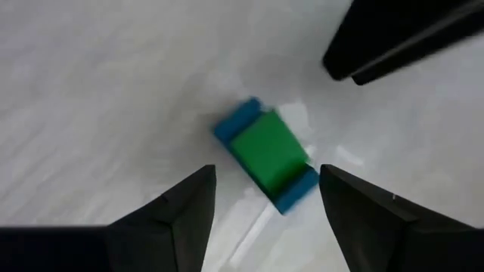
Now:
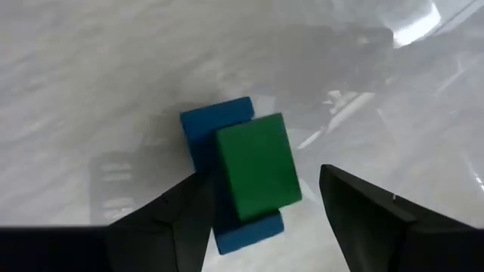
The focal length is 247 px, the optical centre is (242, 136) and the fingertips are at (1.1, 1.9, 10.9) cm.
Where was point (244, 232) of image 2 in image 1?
[293, 190]
